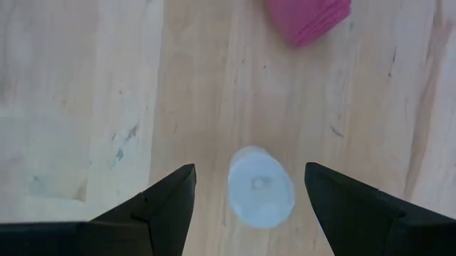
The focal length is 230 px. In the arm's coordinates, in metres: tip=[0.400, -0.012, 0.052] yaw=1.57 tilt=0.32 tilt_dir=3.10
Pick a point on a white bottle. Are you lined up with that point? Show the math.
White bottle: at (260, 184)
Where the gripper would land: (251, 170)
Gap right in the image ≈ 0.004 m
Gap up in the image ≈ -0.005 m
Image right, in the arm's axes = (cos(yaw), sin(yaw)) = (cos(1.57), sin(1.57)) = (0.001, 1.000)
Image up, in the arm's axes = (-sin(yaw), cos(yaw)) = (-1.000, 0.001)
Move = gap right × image right + gap up × image up = 0.004 × (0.001, 1.000) + (-0.005) × (-1.000, 0.001) = (0.005, 0.004) m
Goal = tip + move = (0.400, -0.012) + (0.005, 0.004) = (0.405, -0.008) m
Distance to move = √(0.005² + 0.004²) = 0.006 m
Lined up (within 0.02 m)? 0.006 < 0.02, so yes
